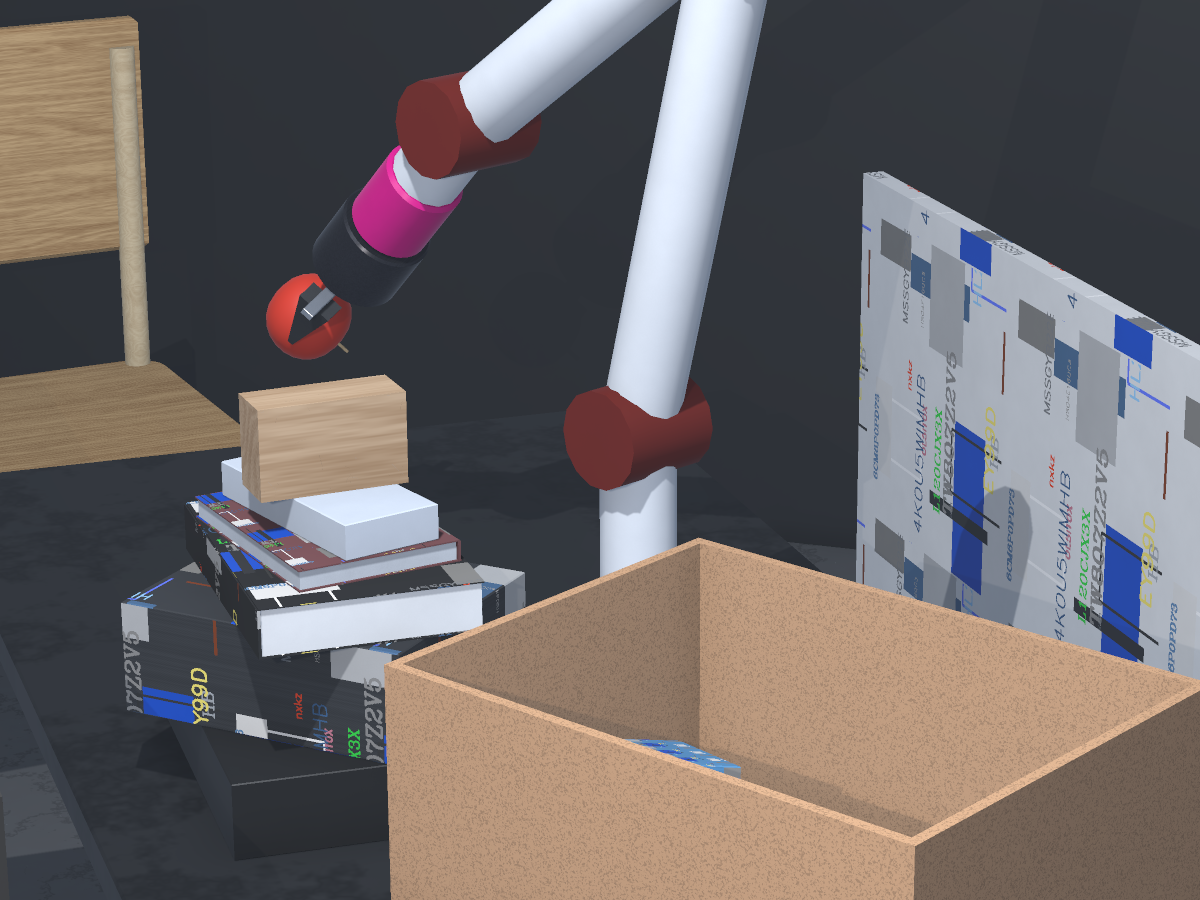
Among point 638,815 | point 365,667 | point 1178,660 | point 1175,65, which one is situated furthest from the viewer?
point 1175,65

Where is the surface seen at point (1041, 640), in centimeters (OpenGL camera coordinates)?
(27.3, -11.8, -204.9)

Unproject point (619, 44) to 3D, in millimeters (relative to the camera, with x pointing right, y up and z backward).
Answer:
(14, 282, -2297)

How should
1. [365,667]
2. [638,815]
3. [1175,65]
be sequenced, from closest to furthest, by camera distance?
[638,815] < [365,667] < [1175,65]

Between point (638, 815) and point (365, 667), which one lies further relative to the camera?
point (365, 667)

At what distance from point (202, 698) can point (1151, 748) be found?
652mm

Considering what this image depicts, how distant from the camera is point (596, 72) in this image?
172.59 inches

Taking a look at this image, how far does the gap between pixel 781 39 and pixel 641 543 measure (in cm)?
201.6

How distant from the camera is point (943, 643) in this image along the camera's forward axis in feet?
6.896

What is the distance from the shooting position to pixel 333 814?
2161 mm

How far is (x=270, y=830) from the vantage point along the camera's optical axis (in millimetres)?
2151

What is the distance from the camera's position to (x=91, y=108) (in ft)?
11.851

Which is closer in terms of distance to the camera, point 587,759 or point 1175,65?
point 587,759

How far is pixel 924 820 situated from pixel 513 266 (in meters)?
2.433

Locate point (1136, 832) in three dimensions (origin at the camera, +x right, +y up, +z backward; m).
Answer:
(0.316, -0.225, -1.947)

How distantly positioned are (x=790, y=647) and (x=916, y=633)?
0.108 m

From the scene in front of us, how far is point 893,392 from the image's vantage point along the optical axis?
3094mm

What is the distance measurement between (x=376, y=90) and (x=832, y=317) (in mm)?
697

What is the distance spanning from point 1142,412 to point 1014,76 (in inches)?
64.73

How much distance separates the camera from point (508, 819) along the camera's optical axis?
6.489 ft

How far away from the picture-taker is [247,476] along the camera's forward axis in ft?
7.256

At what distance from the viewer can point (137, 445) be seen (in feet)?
11.275

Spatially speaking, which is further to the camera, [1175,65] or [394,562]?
[1175,65]
